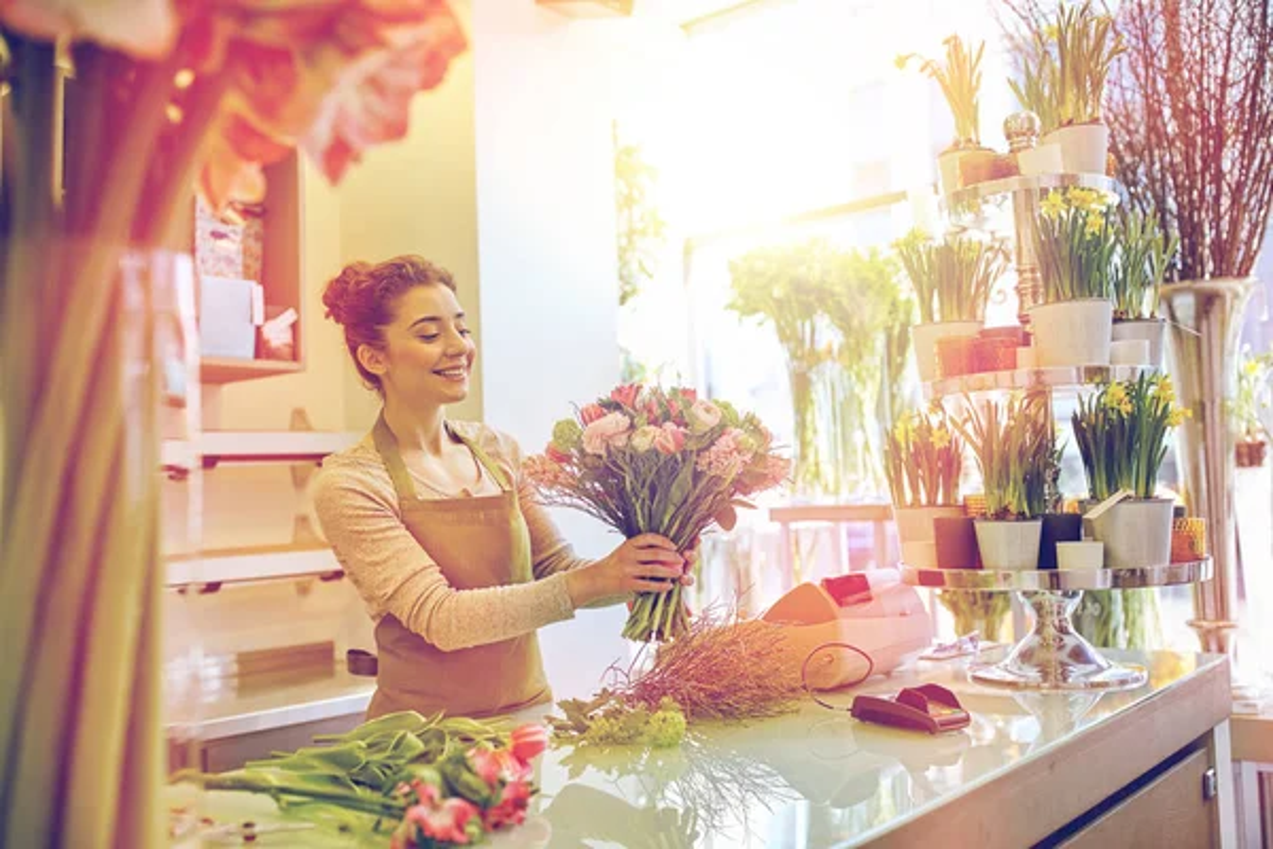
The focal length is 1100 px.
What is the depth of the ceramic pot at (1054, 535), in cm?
171.7
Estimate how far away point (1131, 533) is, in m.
1.72
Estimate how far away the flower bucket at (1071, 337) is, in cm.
174.2
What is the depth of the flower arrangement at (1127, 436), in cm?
173.8
